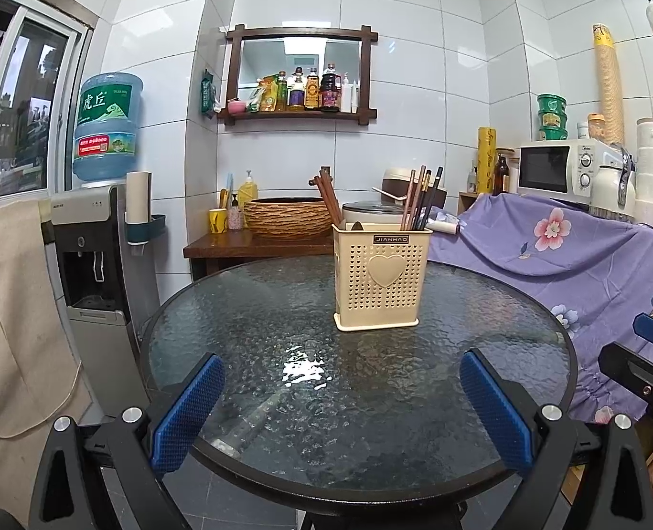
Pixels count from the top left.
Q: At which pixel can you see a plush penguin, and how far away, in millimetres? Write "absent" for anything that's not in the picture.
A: absent
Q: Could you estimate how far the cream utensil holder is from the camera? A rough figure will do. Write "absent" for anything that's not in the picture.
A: about 422 millimetres
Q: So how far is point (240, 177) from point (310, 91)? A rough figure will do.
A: about 545 millimetres
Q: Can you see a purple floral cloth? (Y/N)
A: Y
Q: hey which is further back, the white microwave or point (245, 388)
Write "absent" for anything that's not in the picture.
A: the white microwave
